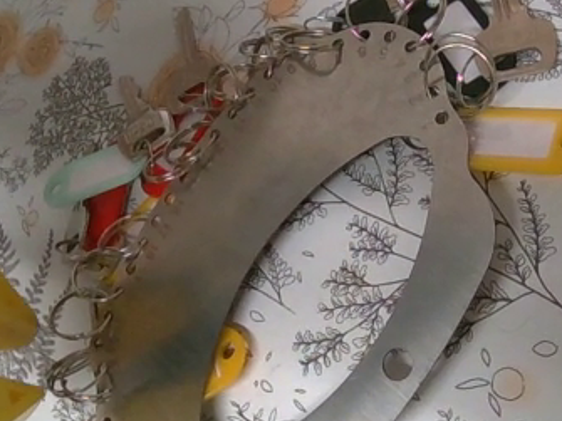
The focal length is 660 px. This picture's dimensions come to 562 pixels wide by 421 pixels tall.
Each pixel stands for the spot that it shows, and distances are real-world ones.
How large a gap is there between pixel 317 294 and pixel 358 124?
0.059m

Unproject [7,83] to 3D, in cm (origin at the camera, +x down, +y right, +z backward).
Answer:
(-6.4, -13.6, -34.6)

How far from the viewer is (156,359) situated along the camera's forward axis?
232mm

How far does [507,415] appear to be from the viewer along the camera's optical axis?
16.8cm

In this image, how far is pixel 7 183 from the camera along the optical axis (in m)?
0.320

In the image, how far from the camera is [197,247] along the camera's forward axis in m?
0.244

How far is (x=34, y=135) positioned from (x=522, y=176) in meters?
0.230

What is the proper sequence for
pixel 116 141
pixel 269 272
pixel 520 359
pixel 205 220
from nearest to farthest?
pixel 520 359, pixel 269 272, pixel 205 220, pixel 116 141

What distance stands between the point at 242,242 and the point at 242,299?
0.021 m

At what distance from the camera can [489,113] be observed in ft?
0.645

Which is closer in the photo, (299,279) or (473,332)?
(473,332)

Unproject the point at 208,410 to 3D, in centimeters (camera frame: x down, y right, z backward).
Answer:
(6.7, -2.4, -22.1)

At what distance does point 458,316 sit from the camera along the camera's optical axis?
0.177m

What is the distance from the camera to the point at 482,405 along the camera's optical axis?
173 millimetres

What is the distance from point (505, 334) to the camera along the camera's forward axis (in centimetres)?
17.5

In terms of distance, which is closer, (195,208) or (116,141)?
(195,208)

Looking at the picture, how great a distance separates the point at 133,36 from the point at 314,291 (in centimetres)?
15.8

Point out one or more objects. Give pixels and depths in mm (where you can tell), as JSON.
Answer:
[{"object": "keyring", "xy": [312, 255]}, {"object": "yellow tag", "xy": [530, 146], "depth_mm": 184}]
